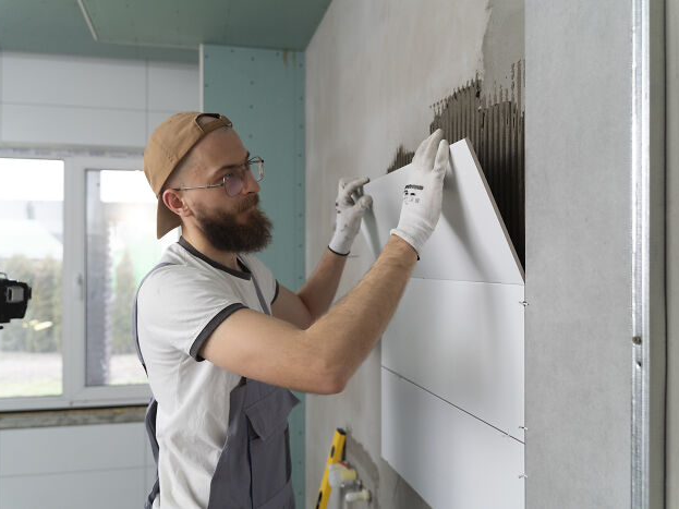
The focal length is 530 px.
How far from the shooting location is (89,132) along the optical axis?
123 inches

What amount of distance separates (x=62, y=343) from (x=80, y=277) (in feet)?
1.35

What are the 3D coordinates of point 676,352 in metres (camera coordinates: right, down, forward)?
(0.34, 0.10, 0.55)

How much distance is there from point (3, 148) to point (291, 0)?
210 centimetres

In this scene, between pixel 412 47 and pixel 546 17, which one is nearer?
pixel 546 17

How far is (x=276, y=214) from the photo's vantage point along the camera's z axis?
2612 mm

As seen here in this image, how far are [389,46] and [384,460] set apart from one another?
1.20 m

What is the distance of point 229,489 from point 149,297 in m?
0.46

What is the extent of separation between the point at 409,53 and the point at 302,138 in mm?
1304

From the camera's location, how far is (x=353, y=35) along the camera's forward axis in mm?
1836

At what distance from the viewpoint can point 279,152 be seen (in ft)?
8.52

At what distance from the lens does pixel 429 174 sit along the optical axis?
0.98 m

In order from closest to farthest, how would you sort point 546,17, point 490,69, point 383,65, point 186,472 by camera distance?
point 546,17
point 490,69
point 186,472
point 383,65

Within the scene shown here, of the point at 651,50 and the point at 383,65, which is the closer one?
the point at 651,50

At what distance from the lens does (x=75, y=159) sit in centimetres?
318

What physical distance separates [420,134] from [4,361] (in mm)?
3014

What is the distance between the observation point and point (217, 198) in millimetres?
1258

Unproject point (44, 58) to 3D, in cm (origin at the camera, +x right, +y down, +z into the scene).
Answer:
(-171, -113, 307)

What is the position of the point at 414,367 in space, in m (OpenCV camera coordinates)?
(0.18, 0.28, 1.32)

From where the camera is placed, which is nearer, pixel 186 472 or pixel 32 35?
pixel 186 472

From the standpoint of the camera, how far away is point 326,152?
2210mm

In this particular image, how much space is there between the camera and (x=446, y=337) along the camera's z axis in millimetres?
1150

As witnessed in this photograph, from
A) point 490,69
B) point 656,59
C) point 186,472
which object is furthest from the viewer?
point 186,472
